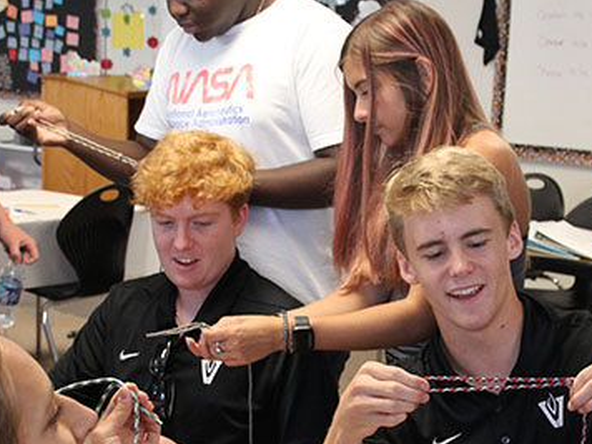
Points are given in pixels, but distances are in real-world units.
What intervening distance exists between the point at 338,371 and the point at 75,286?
298 centimetres

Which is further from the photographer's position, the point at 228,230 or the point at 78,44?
the point at 78,44

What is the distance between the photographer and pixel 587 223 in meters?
6.12

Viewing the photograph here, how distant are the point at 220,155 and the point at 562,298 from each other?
114 inches

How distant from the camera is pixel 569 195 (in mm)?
6569

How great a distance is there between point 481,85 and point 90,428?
5.82 metres

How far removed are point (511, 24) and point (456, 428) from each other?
16.7 feet

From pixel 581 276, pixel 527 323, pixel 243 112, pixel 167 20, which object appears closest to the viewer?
pixel 527 323

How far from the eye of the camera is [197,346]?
2.12m

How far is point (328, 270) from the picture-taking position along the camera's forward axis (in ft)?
9.63

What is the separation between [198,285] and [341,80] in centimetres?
65

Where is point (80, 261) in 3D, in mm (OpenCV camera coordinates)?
(-977, 187, 5066)

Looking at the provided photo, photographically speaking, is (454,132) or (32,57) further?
(32,57)

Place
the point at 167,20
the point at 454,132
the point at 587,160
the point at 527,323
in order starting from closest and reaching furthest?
the point at 527,323, the point at 454,132, the point at 587,160, the point at 167,20

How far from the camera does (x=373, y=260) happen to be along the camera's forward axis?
2437 mm

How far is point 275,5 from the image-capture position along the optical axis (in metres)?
2.95

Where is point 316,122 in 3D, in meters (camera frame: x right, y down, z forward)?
(0.06, -0.25, 2.84)

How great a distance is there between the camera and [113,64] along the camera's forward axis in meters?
8.97

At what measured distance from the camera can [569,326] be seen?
2.02 m

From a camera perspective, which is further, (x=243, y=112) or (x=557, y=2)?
(x=557, y=2)

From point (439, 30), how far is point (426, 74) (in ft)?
0.32

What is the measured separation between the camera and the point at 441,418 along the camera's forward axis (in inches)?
77.0

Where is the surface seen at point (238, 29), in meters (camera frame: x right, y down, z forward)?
(-0.15, -0.50, 2.95)
